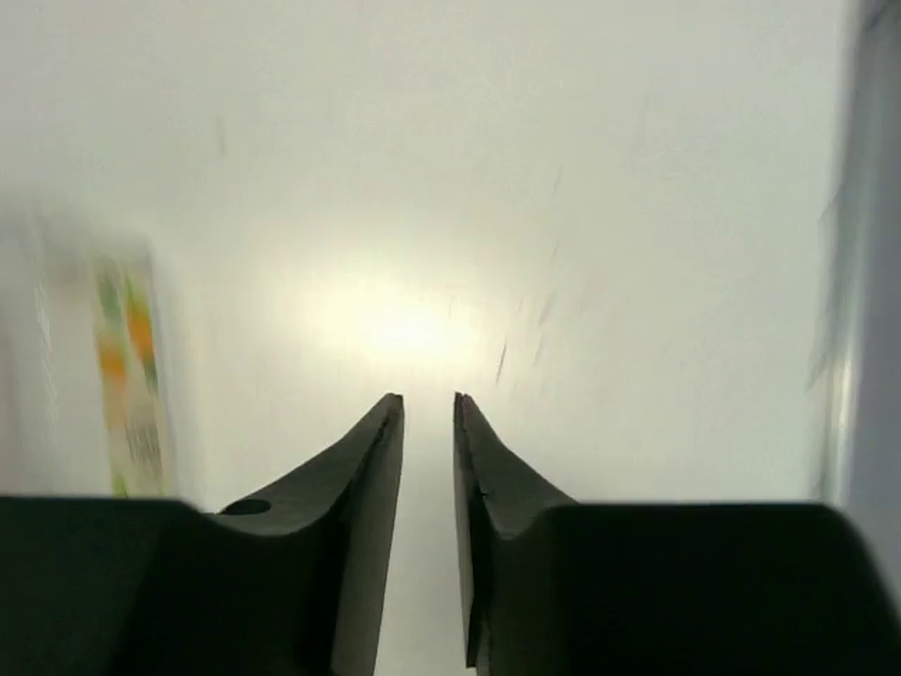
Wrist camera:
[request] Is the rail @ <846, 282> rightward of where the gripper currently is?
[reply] yes
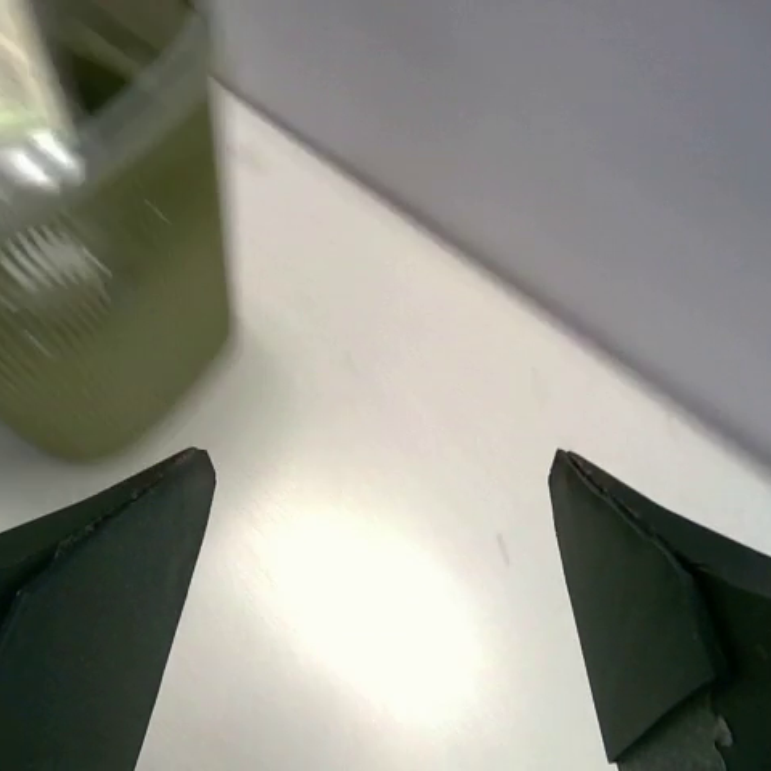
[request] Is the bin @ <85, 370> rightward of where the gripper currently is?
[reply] no
